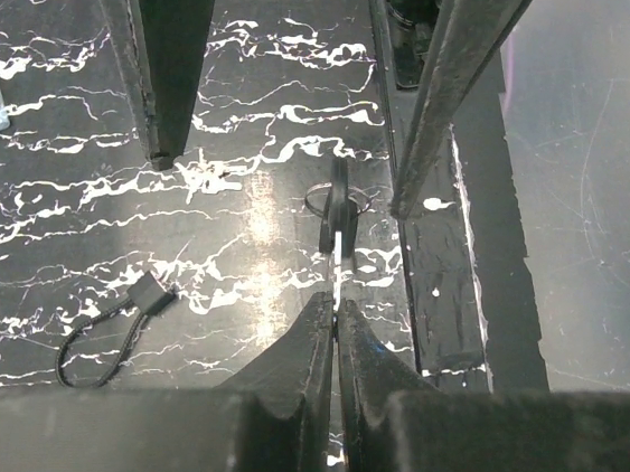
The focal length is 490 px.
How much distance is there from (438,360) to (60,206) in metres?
0.420

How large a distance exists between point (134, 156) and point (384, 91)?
276 mm

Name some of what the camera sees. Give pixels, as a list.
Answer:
- small key [337, 211]

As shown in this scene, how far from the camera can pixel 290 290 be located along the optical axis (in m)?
0.482

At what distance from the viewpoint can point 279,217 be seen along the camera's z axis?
1.641ft

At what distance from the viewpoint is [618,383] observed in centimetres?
43.2

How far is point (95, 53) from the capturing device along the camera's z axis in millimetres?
564

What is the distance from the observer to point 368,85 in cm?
52.4

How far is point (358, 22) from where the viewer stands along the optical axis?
54.3 cm

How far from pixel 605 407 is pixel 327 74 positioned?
53.4 centimetres

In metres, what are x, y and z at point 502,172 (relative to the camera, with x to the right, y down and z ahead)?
(0.194, -0.065, 0.488)

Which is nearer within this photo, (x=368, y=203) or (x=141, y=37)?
(x=141, y=37)

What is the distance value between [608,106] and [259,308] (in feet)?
1.376

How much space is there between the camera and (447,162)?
1.631 ft

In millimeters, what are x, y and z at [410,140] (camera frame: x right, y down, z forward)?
(22, -22, 112)

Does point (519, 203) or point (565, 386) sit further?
point (519, 203)

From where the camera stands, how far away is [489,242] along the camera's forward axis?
0.473m

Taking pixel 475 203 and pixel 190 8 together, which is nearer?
pixel 190 8
